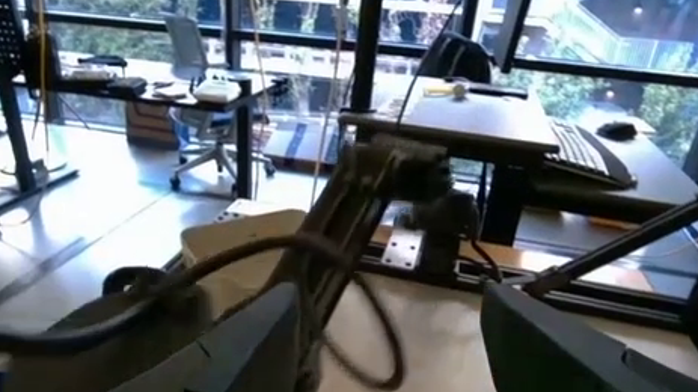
Input: how far behind the surface at [12, 82], depth-wise, is the surface at [676, 272]? (in m)
Output: 0.47 meters
Input: how far behind the surface at [175, 204], depth-wise, is the surface at [77, 47]? (in m)
Output: 0.89 meters
Input: how far behind the surface at [593, 131], depth-wise, is the surface at [317, 26]? (in m)
Output: 2.04 meters
Input: How far is the surface at [175, 204] located from the surface at [676, 272]? (in m)
Output: 2.82 meters
